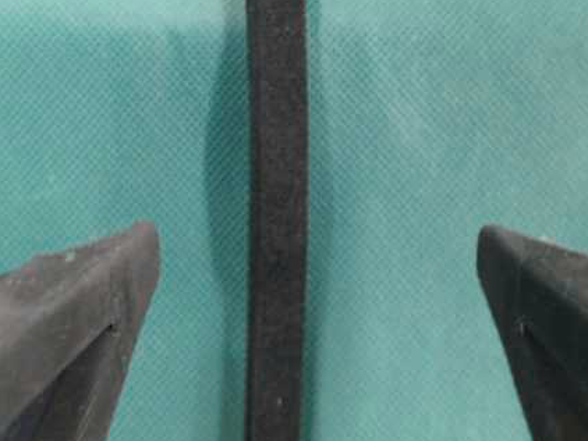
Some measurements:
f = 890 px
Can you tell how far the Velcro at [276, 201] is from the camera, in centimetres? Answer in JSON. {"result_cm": 18.9}
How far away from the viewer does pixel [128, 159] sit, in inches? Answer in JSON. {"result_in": 7.8}
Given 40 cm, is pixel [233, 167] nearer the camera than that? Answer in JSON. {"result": true}
